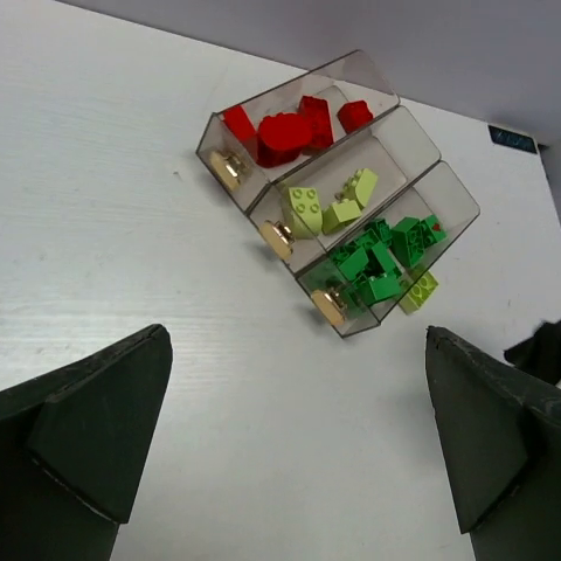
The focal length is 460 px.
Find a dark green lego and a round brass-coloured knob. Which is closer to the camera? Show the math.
Dark green lego: at (408, 248), depth ≈ 51.1 cm
Round brass-coloured knob: at (278, 236), depth ≈ 41.2 cm
Compare the depths: 41.2 < 51.1
Closer to the camera: round brass-coloured knob
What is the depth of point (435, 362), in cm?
13.6
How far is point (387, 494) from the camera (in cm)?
43.5
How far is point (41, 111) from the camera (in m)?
0.39
